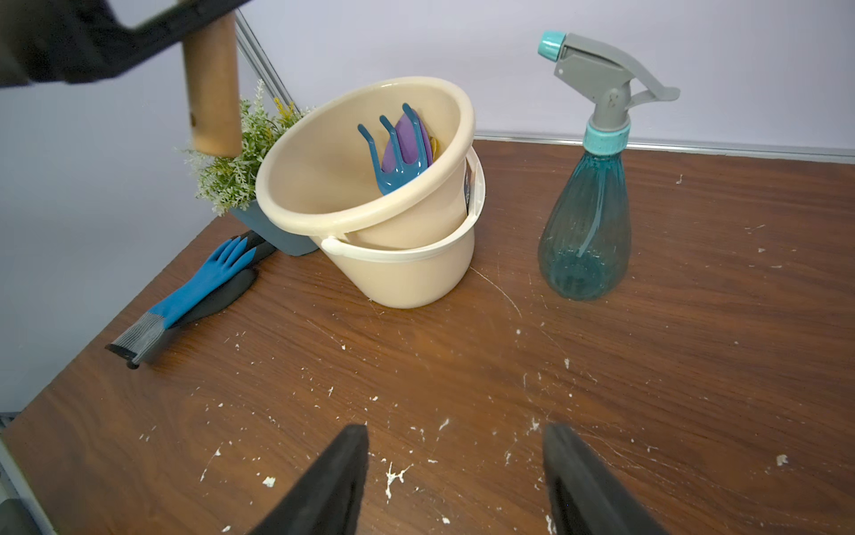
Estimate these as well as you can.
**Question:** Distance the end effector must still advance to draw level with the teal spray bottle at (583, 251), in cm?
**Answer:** around 20.3 cm

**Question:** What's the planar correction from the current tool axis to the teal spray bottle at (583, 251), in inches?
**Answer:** right by 5.2 in / down by 1.0 in

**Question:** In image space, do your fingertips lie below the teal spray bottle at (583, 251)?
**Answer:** yes

